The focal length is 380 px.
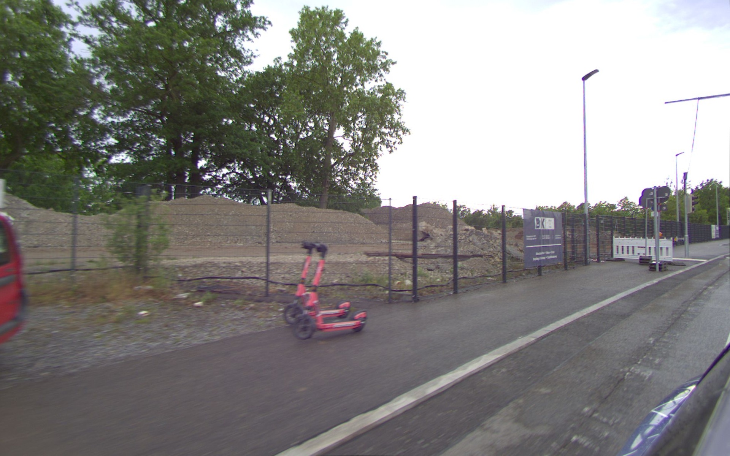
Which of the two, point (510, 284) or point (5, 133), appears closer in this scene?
point (510, 284)

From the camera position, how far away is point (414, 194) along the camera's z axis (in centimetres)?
768

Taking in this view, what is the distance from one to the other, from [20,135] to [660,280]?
43807 millimetres

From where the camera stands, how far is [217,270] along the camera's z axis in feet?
29.5

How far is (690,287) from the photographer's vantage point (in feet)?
31.6

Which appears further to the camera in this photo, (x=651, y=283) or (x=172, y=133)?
(x=172, y=133)

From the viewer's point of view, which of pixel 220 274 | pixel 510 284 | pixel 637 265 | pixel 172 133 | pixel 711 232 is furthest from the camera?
pixel 711 232

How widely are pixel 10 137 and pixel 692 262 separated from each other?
51.8m

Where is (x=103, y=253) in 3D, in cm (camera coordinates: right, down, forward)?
(-511, 57, 752)

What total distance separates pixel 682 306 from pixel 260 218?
21273 millimetres

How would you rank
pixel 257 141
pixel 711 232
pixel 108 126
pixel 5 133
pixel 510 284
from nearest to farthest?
pixel 510 284 < pixel 257 141 < pixel 108 126 < pixel 5 133 < pixel 711 232

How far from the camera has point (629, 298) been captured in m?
8.02

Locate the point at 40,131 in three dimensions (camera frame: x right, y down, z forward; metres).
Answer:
(-28.29, -7.84, 33.41)

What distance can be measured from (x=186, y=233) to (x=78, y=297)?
15.1 metres

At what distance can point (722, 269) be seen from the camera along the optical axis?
13.6 m

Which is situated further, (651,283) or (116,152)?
(116,152)

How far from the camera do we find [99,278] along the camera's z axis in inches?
270

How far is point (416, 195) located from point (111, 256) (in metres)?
5.98

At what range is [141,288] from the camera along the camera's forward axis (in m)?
6.92

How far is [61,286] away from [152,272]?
141cm

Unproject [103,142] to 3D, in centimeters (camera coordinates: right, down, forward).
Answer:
(-2369, -723, 3489)

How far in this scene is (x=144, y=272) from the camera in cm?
724

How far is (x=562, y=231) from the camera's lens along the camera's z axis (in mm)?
13368
